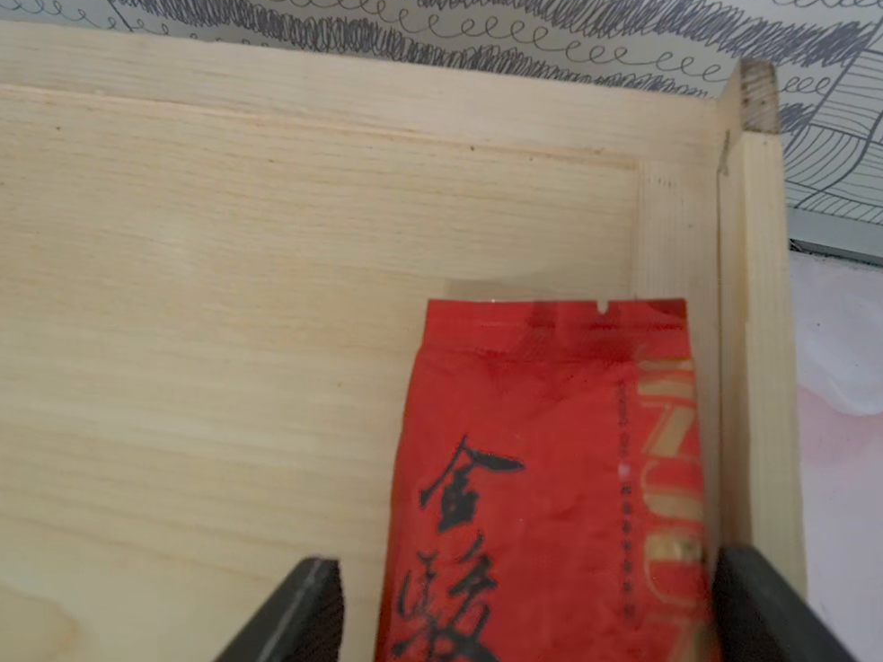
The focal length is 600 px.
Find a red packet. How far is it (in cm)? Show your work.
Position in the image: (545, 639)
Edge pixels: (389, 546), (703, 546)
Size in pixels = 703 - 389 = 314 px
Physical size ≈ 4.9 cm
Distance = focal length × physical size / size in pixels = 600 × 4.9 / 314 = 9.4 cm
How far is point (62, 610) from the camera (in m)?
0.111
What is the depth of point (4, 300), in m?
0.133
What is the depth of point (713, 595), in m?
0.094
